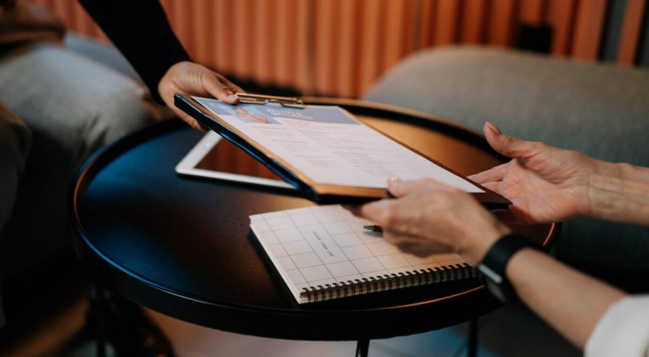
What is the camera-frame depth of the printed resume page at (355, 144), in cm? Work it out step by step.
Opposite edges: (194, 99), (484, 191)
Real size parallel to the image plane ≈ 34.9 cm
Apparent size = √((484 − 194)² + (191 − 99)²) = 304 px
Focal length ≈ 560 px
Depth = focal length × real size ÷ apparent size = 560 × 34.9 ÷ 304 = 64.3 cm
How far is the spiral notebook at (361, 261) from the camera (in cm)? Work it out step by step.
Opposite edges: (250, 216), (474, 276)
Real size parallel to the image plane ≈ 26.9 cm
Apparent size = √((474 − 250)² + (276 − 216)²) = 232 px
Depth = focal length × real size ÷ apparent size = 560 × 26.9 ÷ 232 = 64.9 cm
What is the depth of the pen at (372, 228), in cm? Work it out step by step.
Opposite edges: (363, 227), (382, 229)
Real size parallel to the image plane ≈ 2.5 cm
Apparent size = √((382 − 363)² + (229 − 227)²) = 19 px
Depth = focal length × real size ÷ apparent size = 560 × 2.5 ÷ 19 = 73.7 cm
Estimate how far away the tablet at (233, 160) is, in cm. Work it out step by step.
Opposite edges: (174, 169), (293, 187)
Real size parallel to the image plane ≈ 19.6 cm
Apparent size = √((293 − 174)² + (187 − 169)²) = 120 px
Depth = focal length × real size ÷ apparent size = 560 × 19.6 ÷ 120 = 91.5 cm
